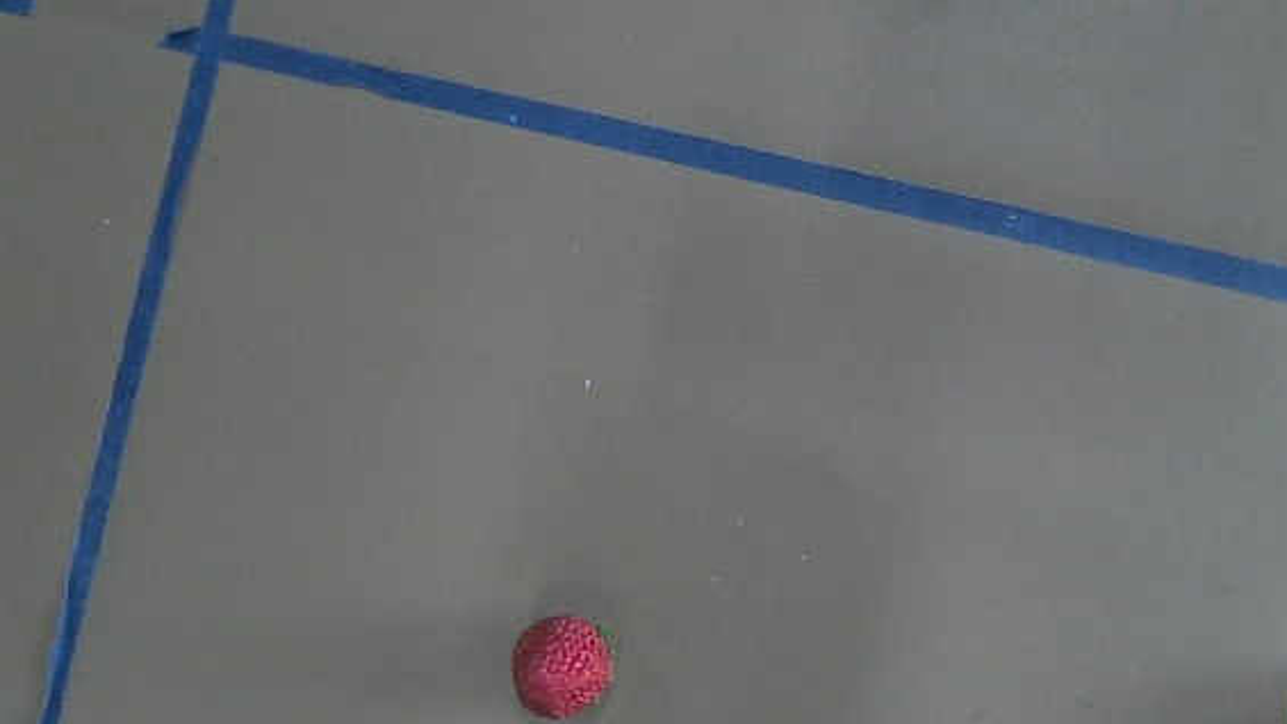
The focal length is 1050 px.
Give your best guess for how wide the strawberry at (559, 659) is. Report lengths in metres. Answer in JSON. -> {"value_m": 0.030}
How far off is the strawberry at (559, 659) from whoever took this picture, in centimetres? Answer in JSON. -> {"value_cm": 31.8}
